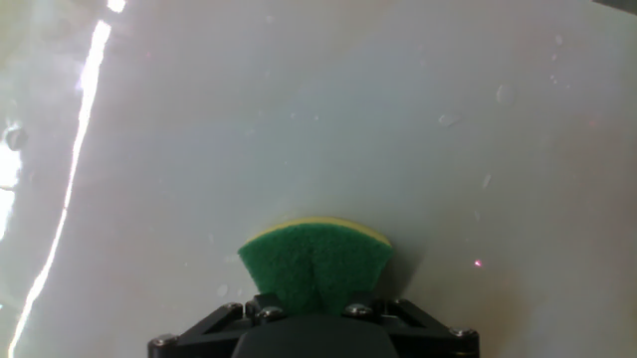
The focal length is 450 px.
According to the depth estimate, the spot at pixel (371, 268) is 0.18 m from the camera.
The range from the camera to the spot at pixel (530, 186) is 0.26 m.
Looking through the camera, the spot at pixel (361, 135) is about 0.26 m away.
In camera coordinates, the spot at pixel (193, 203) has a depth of 0.26 m.
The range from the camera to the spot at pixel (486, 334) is 0.27 m.
